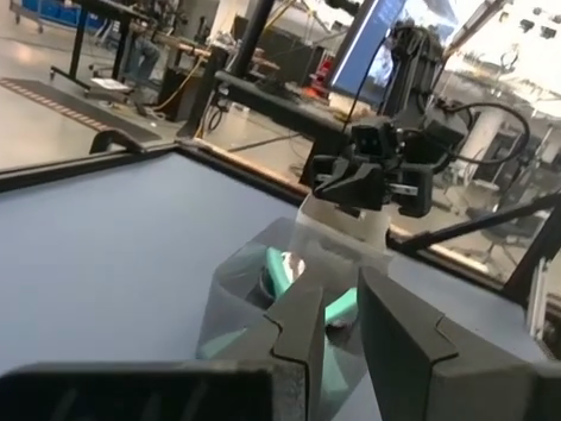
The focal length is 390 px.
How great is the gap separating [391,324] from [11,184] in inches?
19.60

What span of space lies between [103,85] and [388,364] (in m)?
4.418

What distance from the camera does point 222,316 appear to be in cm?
29.4

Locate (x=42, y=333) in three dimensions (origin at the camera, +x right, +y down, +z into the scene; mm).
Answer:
(-174, 90, 292)

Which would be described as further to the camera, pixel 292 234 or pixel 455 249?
pixel 455 249

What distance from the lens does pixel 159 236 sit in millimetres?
474

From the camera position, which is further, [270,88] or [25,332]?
[270,88]

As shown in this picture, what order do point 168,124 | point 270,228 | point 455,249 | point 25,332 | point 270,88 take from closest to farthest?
point 25,332
point 270,228
point 455,249
point 270,88
point 168,124

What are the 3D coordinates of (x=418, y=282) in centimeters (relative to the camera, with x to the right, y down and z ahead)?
(22.9, 11.9, 61.9)

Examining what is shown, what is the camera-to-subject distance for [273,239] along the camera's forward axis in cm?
43.9

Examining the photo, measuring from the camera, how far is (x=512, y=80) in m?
3.591

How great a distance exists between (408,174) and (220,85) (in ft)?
2.913

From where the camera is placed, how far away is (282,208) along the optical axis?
708 millimetres

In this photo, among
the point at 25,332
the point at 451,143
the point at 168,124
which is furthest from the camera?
the point at 168,124

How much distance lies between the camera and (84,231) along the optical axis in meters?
0.429

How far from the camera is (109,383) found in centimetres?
3.6

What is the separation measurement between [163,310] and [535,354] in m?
0.519

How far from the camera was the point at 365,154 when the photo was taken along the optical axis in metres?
0.493

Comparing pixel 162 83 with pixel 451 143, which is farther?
pixel 162 83

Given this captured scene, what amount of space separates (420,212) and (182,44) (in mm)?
3941

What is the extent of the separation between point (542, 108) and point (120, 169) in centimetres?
403.8

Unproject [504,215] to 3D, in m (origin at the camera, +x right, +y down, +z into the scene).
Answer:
(0.421, 0.010, 0.692)

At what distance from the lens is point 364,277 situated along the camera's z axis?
0.319 ft
